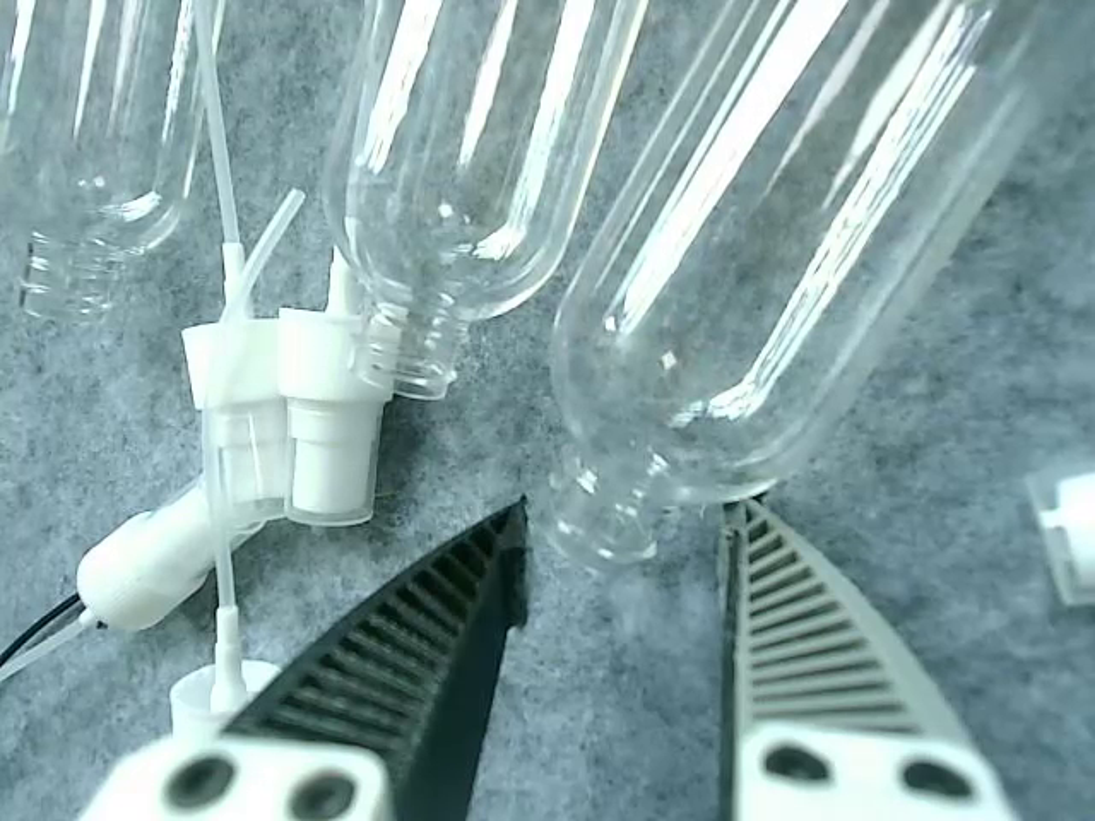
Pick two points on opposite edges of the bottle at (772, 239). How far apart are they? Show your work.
Real size ≈ 4.5 cm
Opposite edges: (645, 151), (895, 324)
Apparent size = √((895 - 645)² + (324 - 151)²) = 304 px
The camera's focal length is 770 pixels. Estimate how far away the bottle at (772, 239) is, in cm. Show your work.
Distance from the camera = focal length · real size / apparent size = 770 · 4.5 / 304 = 11.4 cm
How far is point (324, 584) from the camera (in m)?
0.15
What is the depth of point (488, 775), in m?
0.14
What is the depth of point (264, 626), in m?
0.16
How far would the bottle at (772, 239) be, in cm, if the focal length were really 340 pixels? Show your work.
Distance from the camera = focal length · real size / apparent size = 340 · 4.5 / 304 = 5.0 cm
